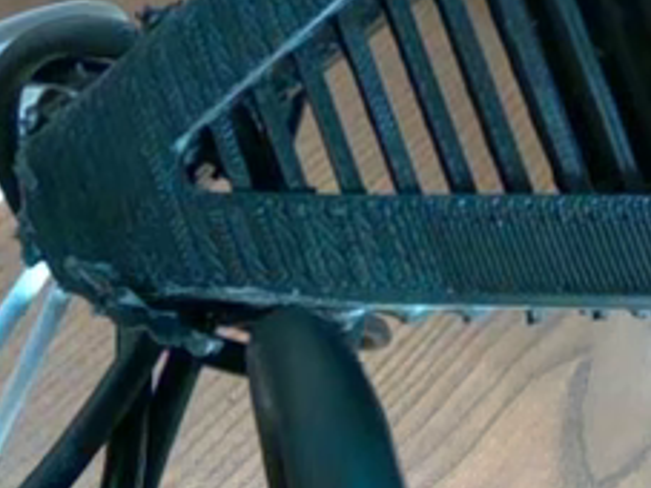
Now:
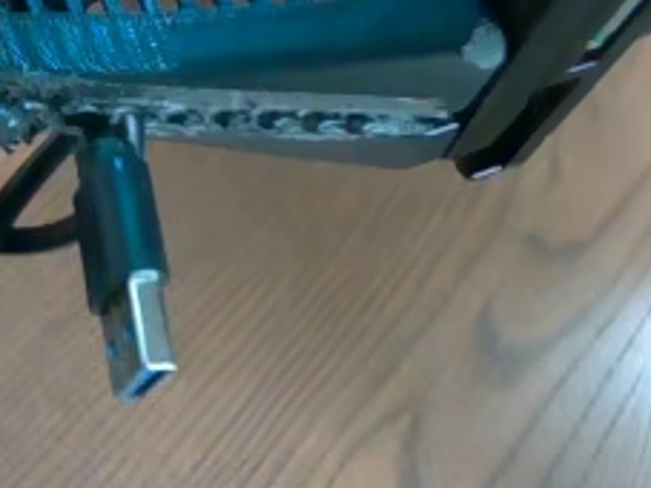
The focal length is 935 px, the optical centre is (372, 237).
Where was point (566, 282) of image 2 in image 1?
out of view
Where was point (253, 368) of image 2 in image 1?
hidden
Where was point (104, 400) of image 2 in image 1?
hidden
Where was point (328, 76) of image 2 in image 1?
moved
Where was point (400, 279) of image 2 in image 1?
hidden
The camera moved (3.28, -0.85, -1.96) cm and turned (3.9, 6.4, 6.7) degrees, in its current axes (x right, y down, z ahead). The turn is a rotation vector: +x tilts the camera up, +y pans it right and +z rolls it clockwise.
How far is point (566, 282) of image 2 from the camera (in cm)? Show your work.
Match in image 1: out of view, so can't triangulate
Depth: about 49.8 cm
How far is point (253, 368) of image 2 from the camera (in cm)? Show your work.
Match in image 1: hidden, so can't triangulate
Depth: about 37.4 cm
